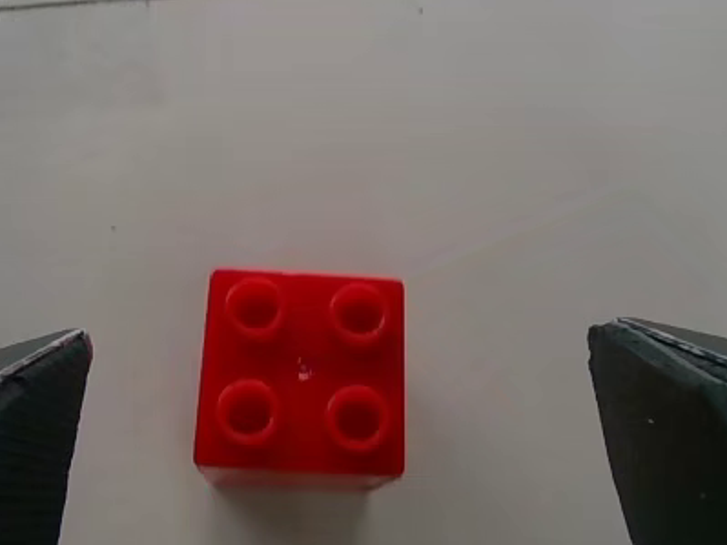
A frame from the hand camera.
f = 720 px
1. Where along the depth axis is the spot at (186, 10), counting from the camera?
18.2 centimetres
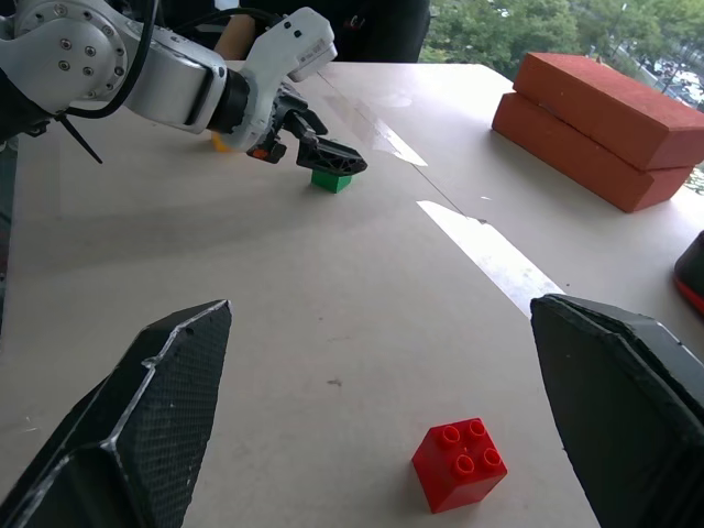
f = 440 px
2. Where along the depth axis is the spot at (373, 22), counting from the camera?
87.0 centimetres
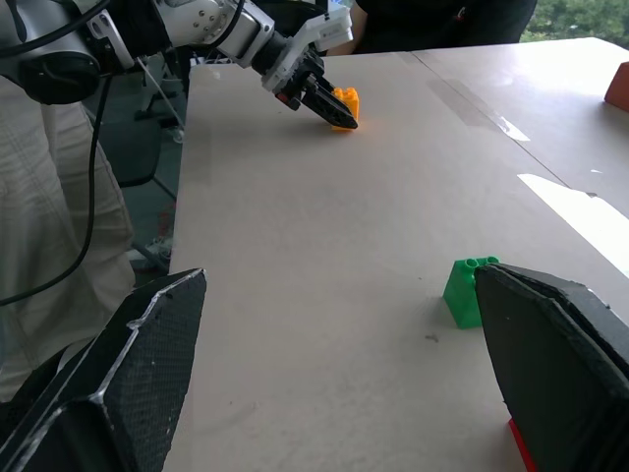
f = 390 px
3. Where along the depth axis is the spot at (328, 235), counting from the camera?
33.5 centimetres
